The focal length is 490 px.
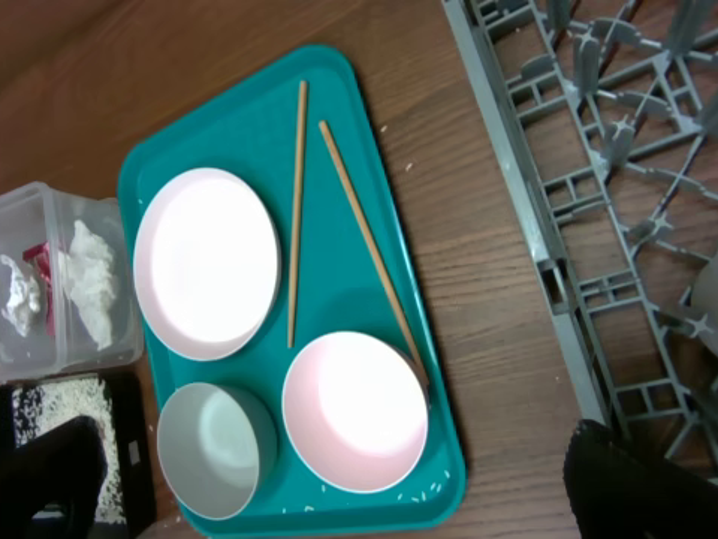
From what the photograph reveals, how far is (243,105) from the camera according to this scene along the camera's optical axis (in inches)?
18.39

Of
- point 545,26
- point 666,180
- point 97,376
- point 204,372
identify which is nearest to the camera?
point 666,180

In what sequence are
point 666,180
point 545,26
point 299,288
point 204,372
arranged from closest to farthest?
point 666,180, point 545,26, point 299,288, point 204,372

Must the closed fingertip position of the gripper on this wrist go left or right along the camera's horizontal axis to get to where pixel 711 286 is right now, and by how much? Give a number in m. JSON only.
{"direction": "right", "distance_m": 0.192}

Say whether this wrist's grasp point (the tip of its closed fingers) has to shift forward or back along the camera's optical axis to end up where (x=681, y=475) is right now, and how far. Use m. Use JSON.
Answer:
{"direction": "back", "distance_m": 0.022}

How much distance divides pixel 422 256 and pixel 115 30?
0.46 m

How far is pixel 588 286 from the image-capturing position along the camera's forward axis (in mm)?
338

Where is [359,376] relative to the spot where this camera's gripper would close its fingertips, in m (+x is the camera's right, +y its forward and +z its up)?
(0.006, 0.299, -0.052)

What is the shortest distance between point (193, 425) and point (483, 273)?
12.30 inches

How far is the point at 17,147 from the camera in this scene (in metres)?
0.64

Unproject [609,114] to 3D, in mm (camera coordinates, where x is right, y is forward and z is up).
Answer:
(167, 331, 103)

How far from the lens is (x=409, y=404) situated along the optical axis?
14.77 inches

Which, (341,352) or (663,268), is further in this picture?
(341,352)

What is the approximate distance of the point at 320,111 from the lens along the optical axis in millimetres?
430

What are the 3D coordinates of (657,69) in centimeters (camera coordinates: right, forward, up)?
(18.6, 31.1, 12.5)

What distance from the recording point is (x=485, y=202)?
37.3cm

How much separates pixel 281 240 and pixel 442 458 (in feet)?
0.76

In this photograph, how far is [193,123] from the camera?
0.48 metres

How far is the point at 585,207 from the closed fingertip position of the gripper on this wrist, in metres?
0.29

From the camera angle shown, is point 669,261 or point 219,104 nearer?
point 669,261

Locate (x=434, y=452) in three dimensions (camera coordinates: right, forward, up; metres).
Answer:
(0.059, 0.384, -0.144)

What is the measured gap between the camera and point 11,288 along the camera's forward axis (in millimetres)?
572

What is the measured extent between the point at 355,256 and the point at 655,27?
26.2 centimetres

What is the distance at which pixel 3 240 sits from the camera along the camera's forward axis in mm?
590

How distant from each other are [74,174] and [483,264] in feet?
1.67

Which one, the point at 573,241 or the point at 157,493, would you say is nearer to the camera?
the point at 573,241

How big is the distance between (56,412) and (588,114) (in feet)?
2.14
